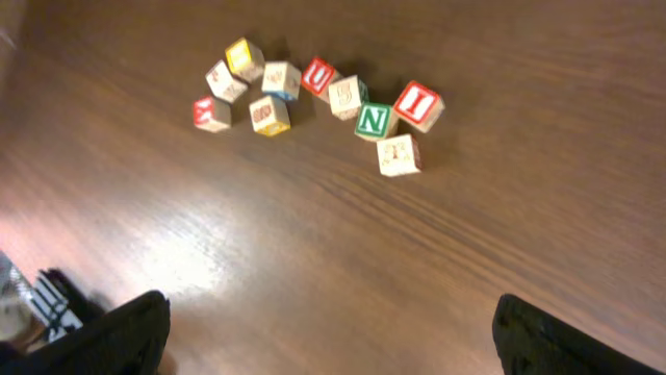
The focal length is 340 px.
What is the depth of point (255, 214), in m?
0.39
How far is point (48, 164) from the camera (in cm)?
59.6
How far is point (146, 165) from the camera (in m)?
0.48
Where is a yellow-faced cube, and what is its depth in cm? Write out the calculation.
Location: (269, 115)
Opposite edges: (264, 96), (274, 135)
Size in the image = √((274 − 264)² + (135 − 96)²) = 40 px
Real size ≈ 4.3 cm
Distance from the camera = focal length × real size / size in the image = 340 × 4.3 / 40 = 36.5 cm
